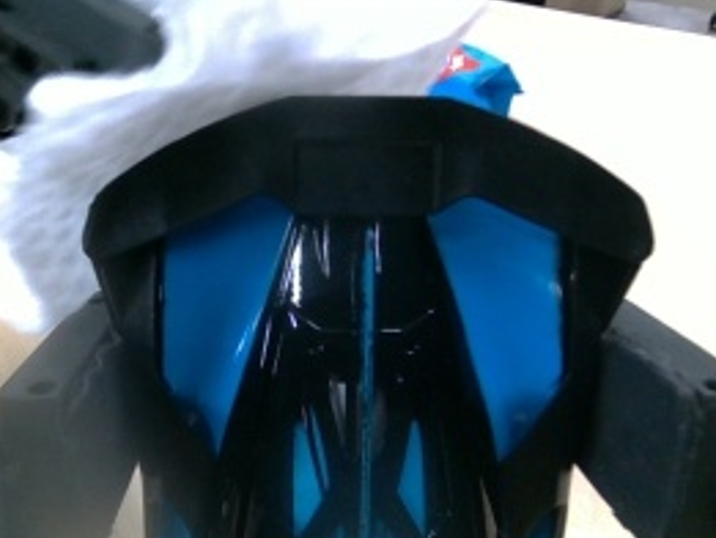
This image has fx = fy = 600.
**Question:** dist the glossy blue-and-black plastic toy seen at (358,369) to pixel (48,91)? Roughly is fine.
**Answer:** approx. 6 cm

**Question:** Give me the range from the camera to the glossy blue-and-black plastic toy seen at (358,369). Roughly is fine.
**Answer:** approx. 8 cm

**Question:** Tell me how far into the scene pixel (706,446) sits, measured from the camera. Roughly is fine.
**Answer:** approx. 7 cm

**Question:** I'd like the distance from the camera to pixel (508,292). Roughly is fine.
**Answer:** approx. 8 cm

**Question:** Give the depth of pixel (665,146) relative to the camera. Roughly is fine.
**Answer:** approx. 36 cm

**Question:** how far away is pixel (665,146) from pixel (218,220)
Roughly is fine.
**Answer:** approx. 35 cm

